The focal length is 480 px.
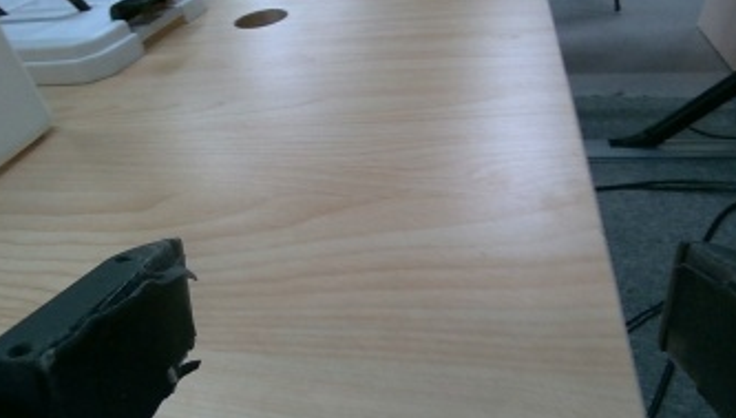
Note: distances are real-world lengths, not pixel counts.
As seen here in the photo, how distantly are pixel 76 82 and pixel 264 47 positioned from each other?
0.14 meters

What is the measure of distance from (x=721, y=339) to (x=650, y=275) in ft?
3.27

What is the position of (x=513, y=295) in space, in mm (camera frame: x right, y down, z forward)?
(50, 30, 163)

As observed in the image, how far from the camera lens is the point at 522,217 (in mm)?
192

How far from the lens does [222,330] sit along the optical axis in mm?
170

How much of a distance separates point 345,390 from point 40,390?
0.328 feet

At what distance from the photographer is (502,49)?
0.32 metres

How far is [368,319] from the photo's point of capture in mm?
164

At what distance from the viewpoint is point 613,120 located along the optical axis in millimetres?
1341

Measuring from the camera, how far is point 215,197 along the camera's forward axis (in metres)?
0.23

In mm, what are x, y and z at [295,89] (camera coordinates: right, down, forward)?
(-47, -77, 318)

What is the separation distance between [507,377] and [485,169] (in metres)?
0.11

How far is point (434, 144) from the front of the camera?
9.58 inches

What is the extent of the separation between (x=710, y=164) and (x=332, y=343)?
1.30 meters

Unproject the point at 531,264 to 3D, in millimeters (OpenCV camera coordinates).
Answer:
(60, 20, 172)

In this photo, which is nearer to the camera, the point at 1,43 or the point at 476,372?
the point at 476,372

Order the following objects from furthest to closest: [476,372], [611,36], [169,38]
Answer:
[611,36]
[169,38]
[476,372]

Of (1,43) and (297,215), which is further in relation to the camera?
(1,43)

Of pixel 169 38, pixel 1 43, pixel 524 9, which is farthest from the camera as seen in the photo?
pixel 169 38

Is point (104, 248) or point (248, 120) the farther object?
point (248, 120)

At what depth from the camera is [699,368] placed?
7.4cm

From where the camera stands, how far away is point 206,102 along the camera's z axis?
1.056ft

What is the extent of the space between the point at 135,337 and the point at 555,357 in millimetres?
119
